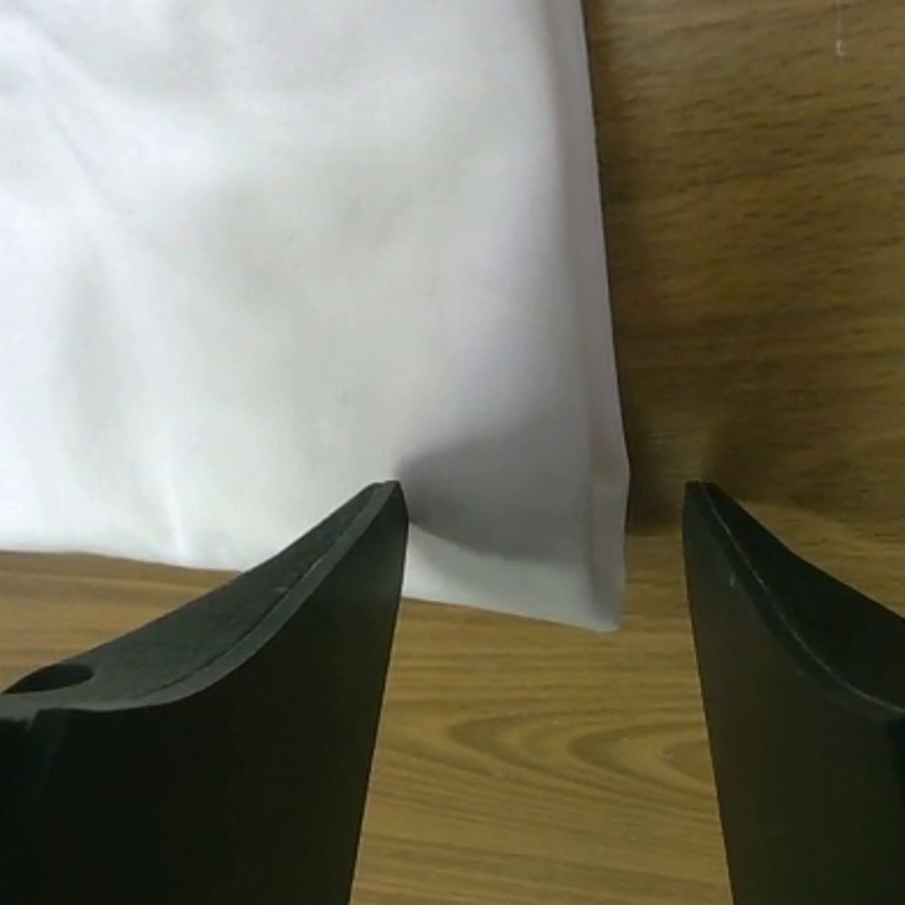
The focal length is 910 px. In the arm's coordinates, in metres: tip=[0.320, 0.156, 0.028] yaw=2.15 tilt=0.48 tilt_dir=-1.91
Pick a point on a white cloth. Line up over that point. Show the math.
White cloth: pixel (216, 226)
Going straight down, the gripper lands at: (543, 498)
Error right in the image ≈ -0.056 m
Error up in the image ≈ 0.041 m
Image right, in the arm's axes = (cos(yaw), sin(yaw)) = (cos(2.15), sin(2.15)) = (-0.547, 0.837)
Image up, in the arm's axes = (-sin(yaw), cos(yaw)) = (-0.837, -0.547)
Move = error right × image right + error up × image up = -0.056 × (-0.547, 0.837) + 0.041 × (-0.837, -0.547) = (-0.004, -0.069) m
New position = tip + move = (0.320, 0.156) + (-0.004, -0.069) = (0.316, 0.087) m
Length of the move = √((-0.004)² + (-0.069)²) = 0.069 m
Lined up before the move (within 0.02 m)? 0.069 ≥ 0.02, so no
